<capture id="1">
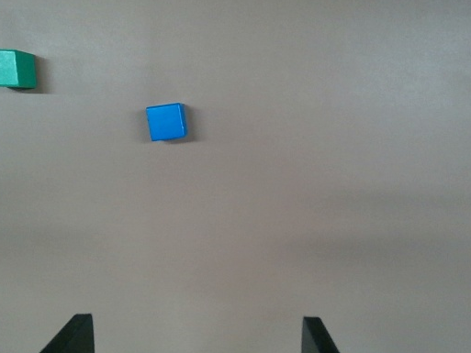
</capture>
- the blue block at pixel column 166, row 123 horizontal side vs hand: left
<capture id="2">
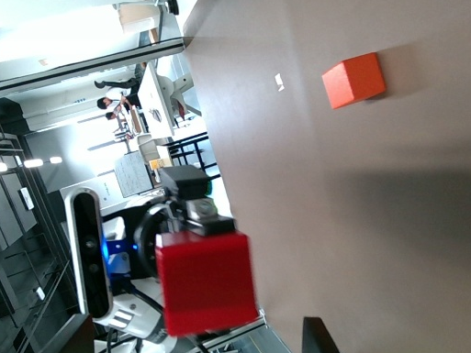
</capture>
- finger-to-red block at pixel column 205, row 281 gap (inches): 1.3
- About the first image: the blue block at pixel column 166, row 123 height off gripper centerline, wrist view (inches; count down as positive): -4.8
